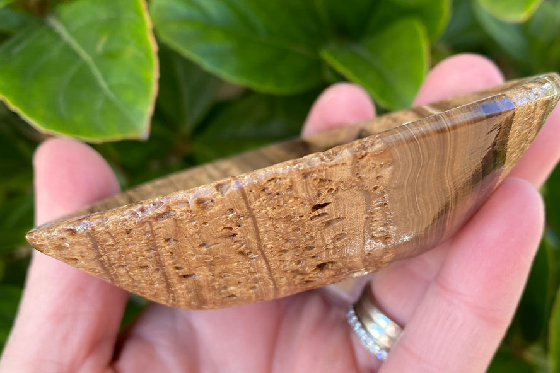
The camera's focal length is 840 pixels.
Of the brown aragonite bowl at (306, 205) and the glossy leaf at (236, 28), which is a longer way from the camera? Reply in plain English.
For the brown aragonite bowl at (306, 205) versus the glossy leaf at (236, 28), the deeper object is the glossy leaf.

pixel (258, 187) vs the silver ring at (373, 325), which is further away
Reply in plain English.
Measured from the camera, the farther of pixel (258, 187) and the silver ring at (373, 325) is the silver ring at (373, 325).

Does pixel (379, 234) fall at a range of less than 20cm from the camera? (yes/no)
yes

